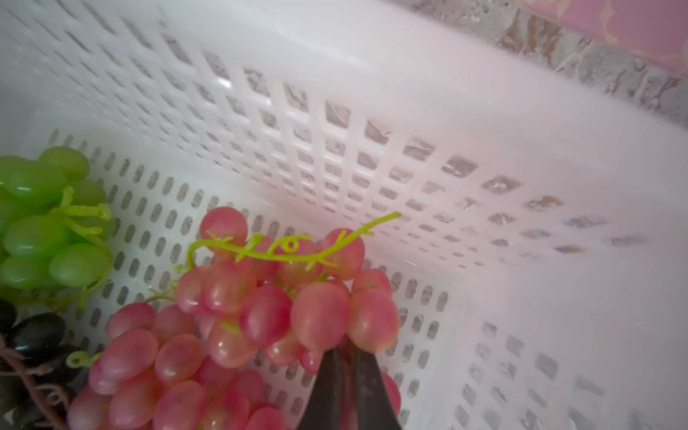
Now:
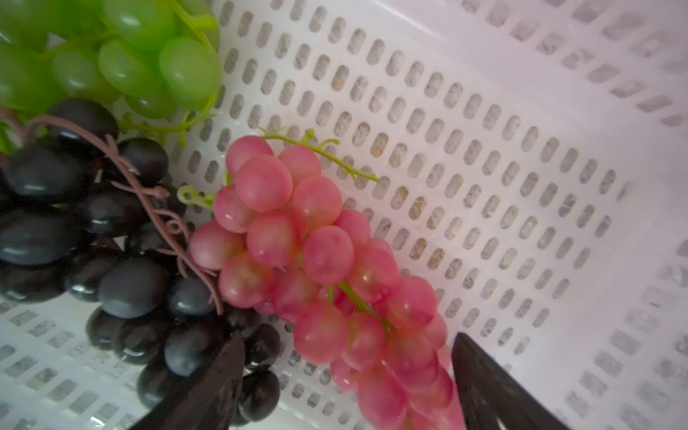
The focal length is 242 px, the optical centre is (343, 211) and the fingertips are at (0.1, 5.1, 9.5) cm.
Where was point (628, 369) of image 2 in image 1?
out of view
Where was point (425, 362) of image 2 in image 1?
out of view
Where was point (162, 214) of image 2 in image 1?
[43, 389]
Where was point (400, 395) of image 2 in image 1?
out of view
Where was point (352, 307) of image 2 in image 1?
out of view
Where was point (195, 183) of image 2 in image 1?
[95, 336]
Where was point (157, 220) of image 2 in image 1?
[37, 396]
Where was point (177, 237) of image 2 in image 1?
[55, 407]
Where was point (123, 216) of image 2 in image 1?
[9, 395]
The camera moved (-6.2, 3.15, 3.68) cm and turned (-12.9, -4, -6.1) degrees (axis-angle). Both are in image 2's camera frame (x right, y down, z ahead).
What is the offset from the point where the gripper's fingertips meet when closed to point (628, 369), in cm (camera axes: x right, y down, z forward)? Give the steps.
Same point in image 1: out of view, so can't triangulate
Depth by eye ≈ 9.5 cm
Right of the camera ≈ 11.2 cm
Down from the camera ≈ 5.8 cm
Offset = (right, down, depth) − fingertips = (11.2, 5.8, 9.5) − (0.1, 5.1, 9.5) = (11.1, 0.7, 0.0) cm
Between the fingers? no
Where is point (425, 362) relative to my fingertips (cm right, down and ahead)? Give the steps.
Same point in image 1: out of view, so can't triangulate
Depth by eye ≈ 8.3 cm
Right of the camera ≈ 2.8 cm
Down from the camera ≈ 4.8 cm
Offset = (right, down, depth) − fingertips = (2.8, 4.8, 8.3) − (0.1, 5.1, 9.5) = (2.7, -0.3, -1.2) cm
Between the fingers? maybe
